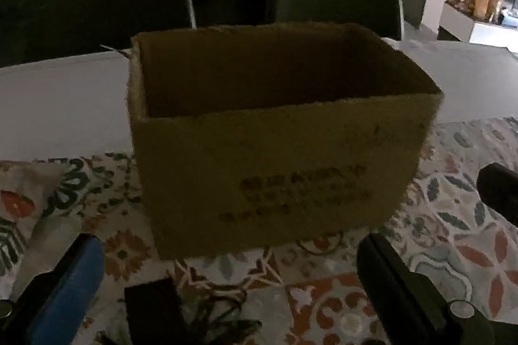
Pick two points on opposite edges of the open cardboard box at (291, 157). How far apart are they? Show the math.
Real size ≈ 20.4 cm
Opposite edges: (277, 24), (300, 241)
Apparent size = sqrt((300 - 277)^2 + (241 - 24)^2) = 218 px
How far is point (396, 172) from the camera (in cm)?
27.3
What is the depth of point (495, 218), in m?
0.323
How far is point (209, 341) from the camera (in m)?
0.224
